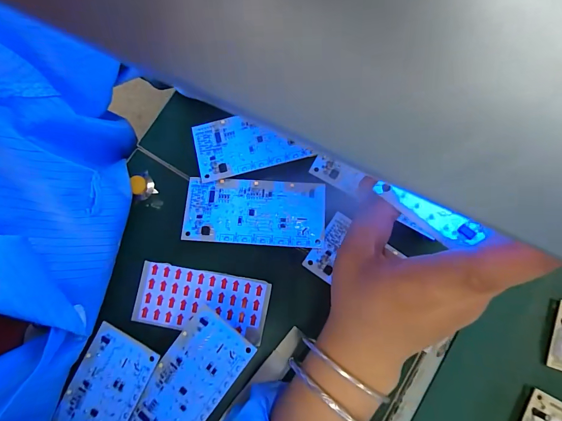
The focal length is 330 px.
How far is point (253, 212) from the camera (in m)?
0.274
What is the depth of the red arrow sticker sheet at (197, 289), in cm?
28.2
